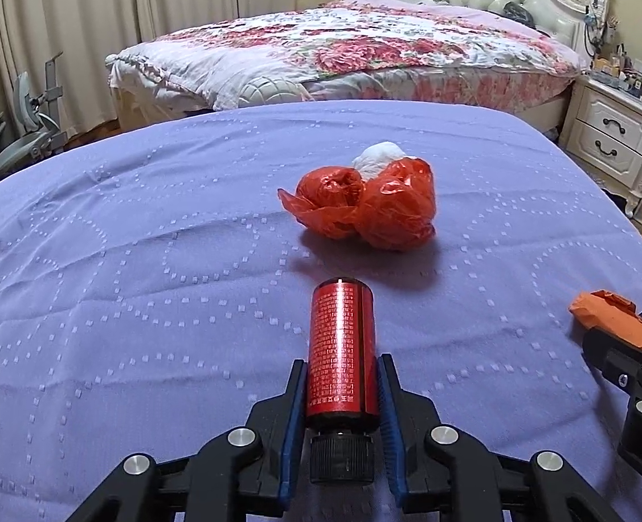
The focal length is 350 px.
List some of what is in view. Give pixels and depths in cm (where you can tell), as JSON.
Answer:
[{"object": "white wad", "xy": [380, 155]}, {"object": "red bottle", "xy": [341, 351], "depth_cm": 10.7}, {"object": "floral bed", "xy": [366, 44], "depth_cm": 64.4}, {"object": "crumpled red plastic bag", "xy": [371, 206], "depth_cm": 15.9}]

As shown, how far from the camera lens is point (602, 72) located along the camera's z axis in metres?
1.182

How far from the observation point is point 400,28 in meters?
0.992

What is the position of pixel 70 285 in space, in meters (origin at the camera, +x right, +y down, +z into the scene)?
(-0.161, 0.013, 0.181)

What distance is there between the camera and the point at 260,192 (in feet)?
0.774

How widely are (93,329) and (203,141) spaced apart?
0.213 m

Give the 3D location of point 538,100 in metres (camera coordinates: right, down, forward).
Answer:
(0.816, -0.636, 1.046)

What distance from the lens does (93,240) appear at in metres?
0.212

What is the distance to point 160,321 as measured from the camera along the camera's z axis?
0.527ft

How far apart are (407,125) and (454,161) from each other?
0.077 meters

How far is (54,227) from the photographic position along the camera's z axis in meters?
0.231

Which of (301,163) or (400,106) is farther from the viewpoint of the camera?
(400,106)

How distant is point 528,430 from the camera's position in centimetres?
11.0

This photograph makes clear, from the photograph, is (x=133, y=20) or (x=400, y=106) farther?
(x=133, y=20)

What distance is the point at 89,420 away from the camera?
0.394 feet

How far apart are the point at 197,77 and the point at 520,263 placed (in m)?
0.623

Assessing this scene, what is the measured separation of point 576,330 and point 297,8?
3414mm

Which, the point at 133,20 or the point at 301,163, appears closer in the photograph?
the point at 301,163
